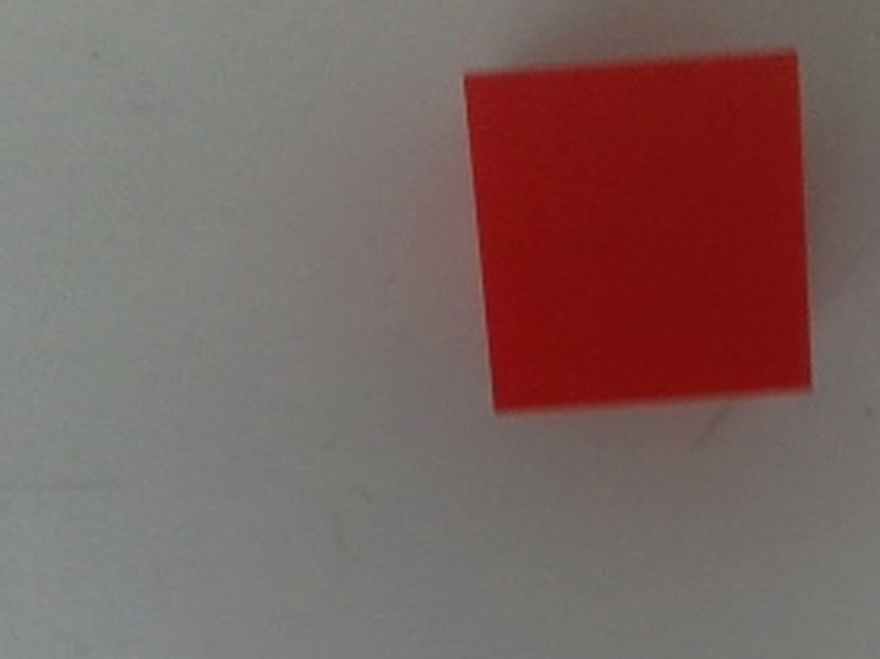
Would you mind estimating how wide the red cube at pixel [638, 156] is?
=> Approximately 4.7 cm
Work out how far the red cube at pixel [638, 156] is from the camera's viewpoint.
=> Approximately 20.4 cm
